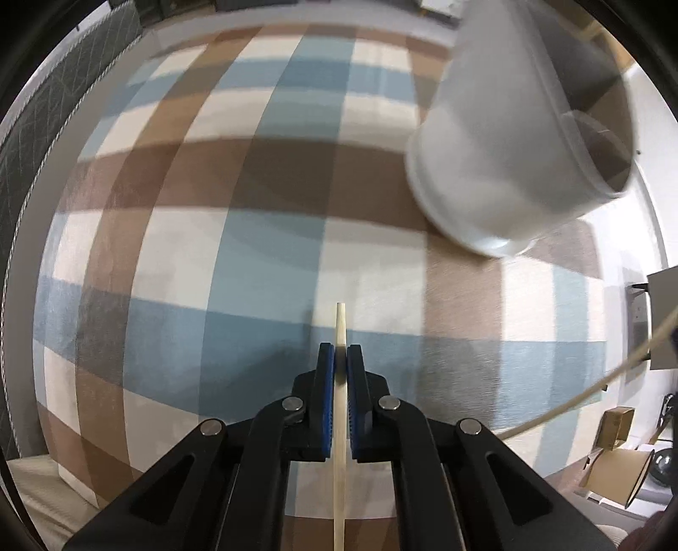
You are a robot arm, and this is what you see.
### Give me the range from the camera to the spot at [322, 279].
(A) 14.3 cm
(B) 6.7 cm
(A) 14.3 cm

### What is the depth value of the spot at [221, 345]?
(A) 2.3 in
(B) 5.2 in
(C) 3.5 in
(B) 5.2 in

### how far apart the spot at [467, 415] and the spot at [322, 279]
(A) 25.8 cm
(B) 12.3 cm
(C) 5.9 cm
(B) 12.3 cm

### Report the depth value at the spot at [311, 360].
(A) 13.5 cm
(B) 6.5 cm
(A) 13.5 cm

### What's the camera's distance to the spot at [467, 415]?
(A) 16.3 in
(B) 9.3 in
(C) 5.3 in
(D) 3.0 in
(C) 5.3 in

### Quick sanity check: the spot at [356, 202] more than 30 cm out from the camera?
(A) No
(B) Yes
(A) No

